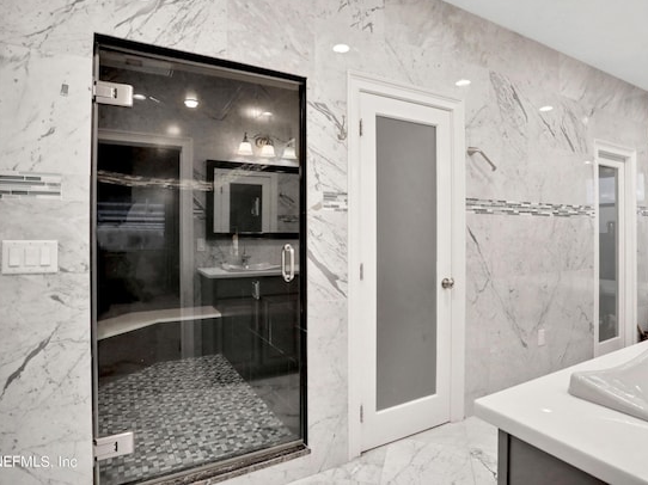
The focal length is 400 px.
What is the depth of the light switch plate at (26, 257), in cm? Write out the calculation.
Edges: (1, 257), (58, 257)
Real span ≈ 21.0 cm
Span in pixels = 58 - 1 = 57 px
Distance from the camera = focal length · real span / span in pixels = 400 · 21.0 / 57 = 147.4 cm
